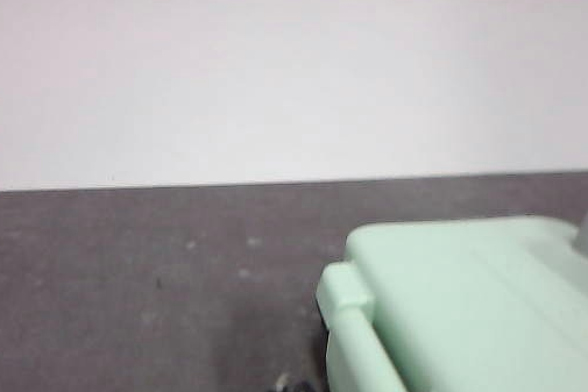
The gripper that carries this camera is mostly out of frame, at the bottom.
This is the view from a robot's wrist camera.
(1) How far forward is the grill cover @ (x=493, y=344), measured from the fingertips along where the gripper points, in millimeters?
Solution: 95 mm forward.
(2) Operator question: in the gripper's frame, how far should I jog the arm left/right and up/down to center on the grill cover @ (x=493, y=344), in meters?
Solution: It's 0.090 m right and 0.041 m down in the gripper's frame.
